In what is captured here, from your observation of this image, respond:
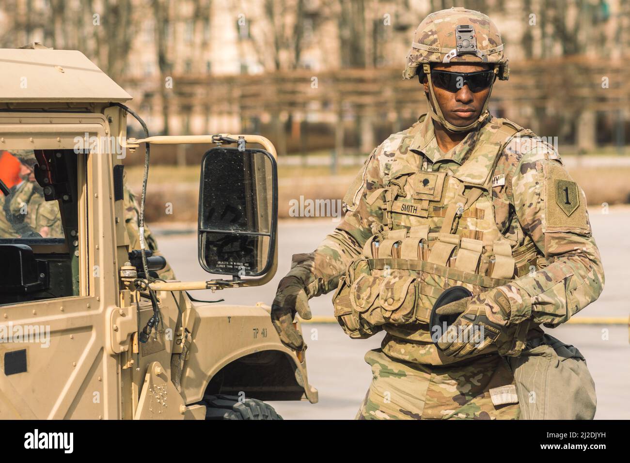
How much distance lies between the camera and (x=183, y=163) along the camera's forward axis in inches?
1078

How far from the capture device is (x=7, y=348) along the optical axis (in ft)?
10.5

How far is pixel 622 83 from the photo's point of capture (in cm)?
2889

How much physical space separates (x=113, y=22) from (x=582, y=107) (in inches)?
578

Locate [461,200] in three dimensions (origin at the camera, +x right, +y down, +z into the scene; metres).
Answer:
(0.55, -0.12, 3.87)

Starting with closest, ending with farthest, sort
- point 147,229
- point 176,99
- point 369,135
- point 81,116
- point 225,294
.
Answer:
point 81,116 < point 147,229 < point 225,294 < point 176,99 < point 369,135

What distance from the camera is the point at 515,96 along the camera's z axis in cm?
2798

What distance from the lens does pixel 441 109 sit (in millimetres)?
3975

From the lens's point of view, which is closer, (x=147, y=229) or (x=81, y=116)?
(x=81, y=116)

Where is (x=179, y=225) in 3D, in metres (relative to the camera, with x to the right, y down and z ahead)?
(-2.78, -0.11, 20.95)

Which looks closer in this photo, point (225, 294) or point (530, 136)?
point (530, 136)

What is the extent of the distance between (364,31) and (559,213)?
38418mm

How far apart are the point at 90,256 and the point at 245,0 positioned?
47429 mm

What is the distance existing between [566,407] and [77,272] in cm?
180

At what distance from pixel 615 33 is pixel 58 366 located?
53070mm

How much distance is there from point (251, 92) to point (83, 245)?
2503 centimetres

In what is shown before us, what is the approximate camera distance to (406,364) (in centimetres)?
399

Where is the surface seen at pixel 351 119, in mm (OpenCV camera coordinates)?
(1494, -4622, 42344)

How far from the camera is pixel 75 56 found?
3.65 meters

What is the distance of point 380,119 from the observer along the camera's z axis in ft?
105

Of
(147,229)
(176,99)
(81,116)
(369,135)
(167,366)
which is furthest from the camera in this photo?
(369,135)

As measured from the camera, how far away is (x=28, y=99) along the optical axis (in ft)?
10.8

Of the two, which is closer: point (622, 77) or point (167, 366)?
point (167, 366)
